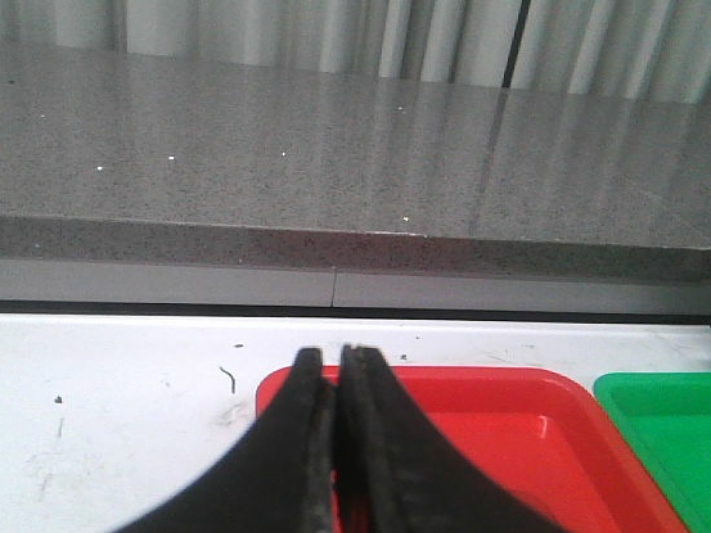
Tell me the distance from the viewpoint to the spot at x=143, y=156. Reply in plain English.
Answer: 25.8 inches or so.
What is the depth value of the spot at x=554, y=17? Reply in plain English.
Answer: I'd estimate 42.7 inches.
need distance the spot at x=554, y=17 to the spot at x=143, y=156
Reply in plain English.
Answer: approx 30.5 inches
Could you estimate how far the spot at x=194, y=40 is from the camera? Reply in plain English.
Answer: Estimated at 40.6 inches.
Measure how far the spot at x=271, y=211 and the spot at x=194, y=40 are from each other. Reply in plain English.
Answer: Somewhere around 23.2 inches.
